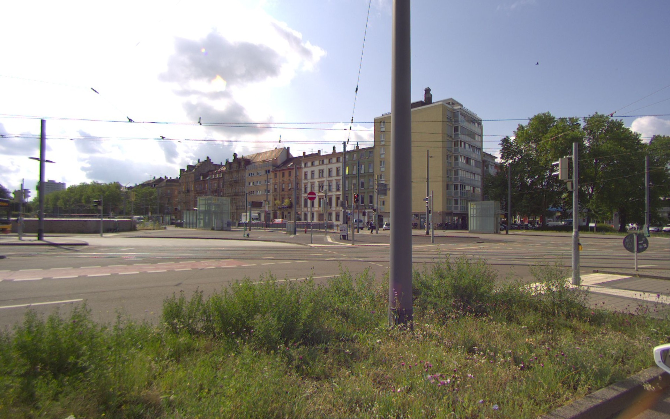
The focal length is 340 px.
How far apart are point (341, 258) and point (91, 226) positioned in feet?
104

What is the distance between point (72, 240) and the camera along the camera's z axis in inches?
759

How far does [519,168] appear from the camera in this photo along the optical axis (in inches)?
2365

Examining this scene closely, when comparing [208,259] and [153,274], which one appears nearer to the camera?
[153,274]

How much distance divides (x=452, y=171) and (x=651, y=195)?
3197 cm

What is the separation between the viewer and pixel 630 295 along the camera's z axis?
7.10 m

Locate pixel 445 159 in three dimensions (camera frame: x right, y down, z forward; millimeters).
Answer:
(20467, -9633, 64920)

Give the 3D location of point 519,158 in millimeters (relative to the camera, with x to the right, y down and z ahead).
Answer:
(32609, -9223, 61634)

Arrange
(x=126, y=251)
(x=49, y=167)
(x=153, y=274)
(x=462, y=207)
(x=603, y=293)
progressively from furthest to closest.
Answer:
(x=462, y=207), (x=49, y=167), (x=126, y=251), (x=153, y=274), (x=603, y=293)

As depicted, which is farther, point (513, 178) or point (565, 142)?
point (513, 178)

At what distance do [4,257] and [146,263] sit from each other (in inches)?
203

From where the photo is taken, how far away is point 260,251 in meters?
15.2

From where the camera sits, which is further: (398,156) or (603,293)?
(398,156)

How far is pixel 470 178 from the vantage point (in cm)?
7010

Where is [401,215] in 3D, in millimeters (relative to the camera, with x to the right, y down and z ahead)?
(12881, 655, 69294)

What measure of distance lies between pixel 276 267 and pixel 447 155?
202ft

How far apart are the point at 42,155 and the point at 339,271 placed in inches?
847

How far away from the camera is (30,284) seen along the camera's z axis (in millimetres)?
7568

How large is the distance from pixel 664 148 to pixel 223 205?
74.1 metres

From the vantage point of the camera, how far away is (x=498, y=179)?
200ft

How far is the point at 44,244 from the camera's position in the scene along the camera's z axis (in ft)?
57.9

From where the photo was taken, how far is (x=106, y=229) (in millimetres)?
35173

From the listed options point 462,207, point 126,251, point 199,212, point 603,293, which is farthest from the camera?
point 462,207
